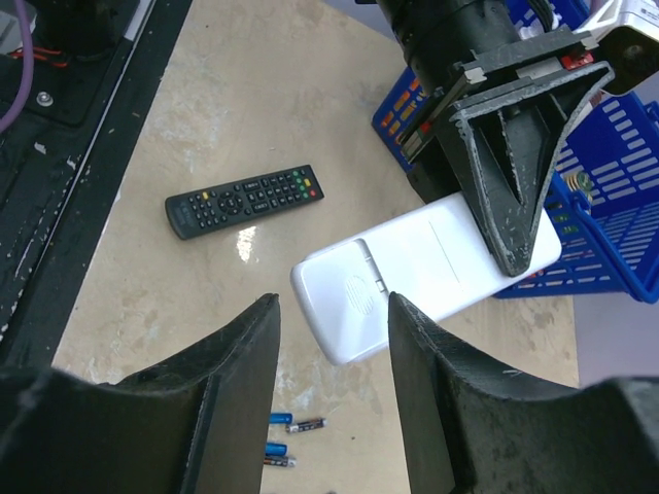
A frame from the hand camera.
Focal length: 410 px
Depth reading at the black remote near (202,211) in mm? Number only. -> 418
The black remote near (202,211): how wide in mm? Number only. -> 45
